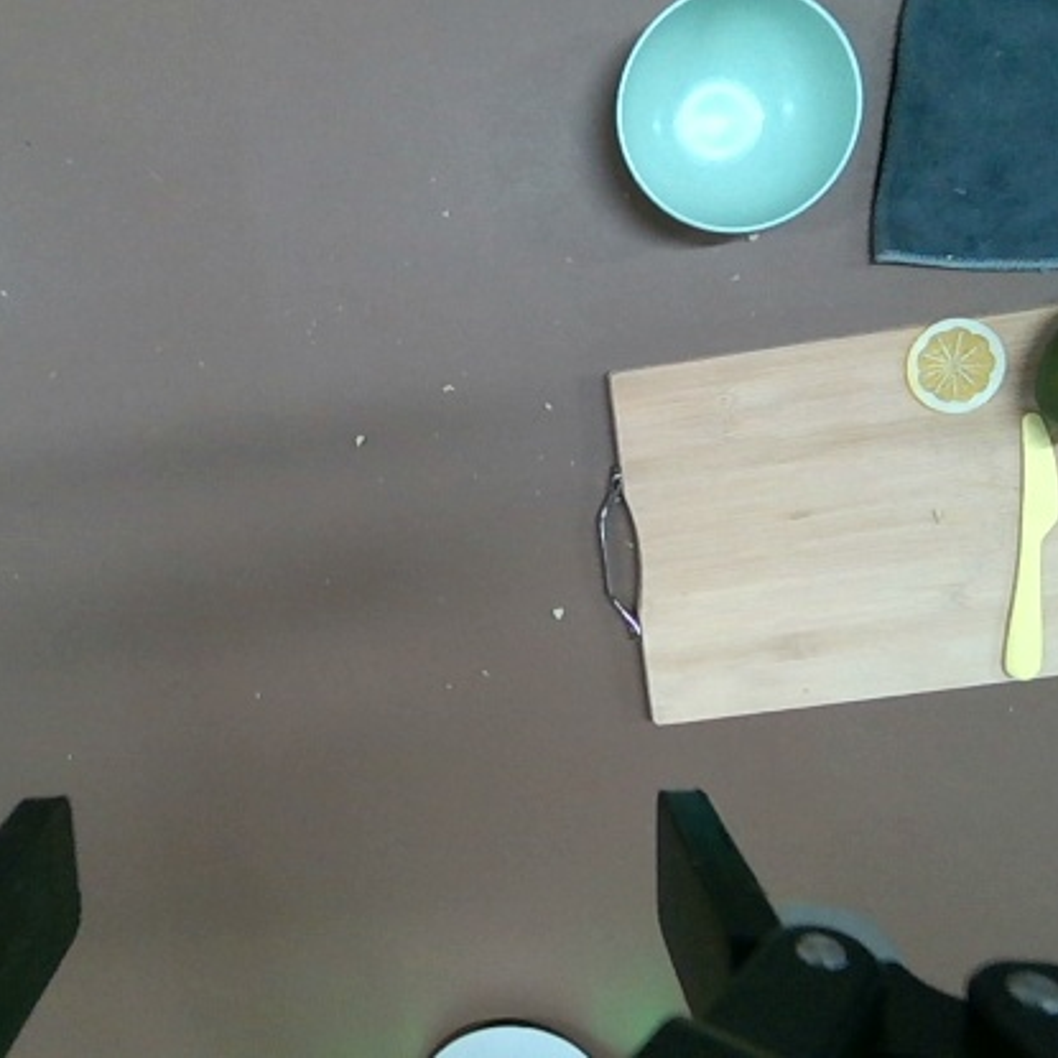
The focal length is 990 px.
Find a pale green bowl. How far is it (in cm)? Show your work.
Location: (743, 90)
Edge pixels: (618, 105), (860, 105)
Size in pixels = 860 - 618 = 242 px
True size ≈ 13.3 cm
Distance from the camera = focal length · true size / size in pixels = 990 · 13.3 / 242 = 54.4 cm
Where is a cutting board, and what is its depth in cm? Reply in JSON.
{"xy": [822, 521], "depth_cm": 62.0}
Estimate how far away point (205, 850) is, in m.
0.70
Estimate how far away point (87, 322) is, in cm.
63.4
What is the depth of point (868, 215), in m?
0.60
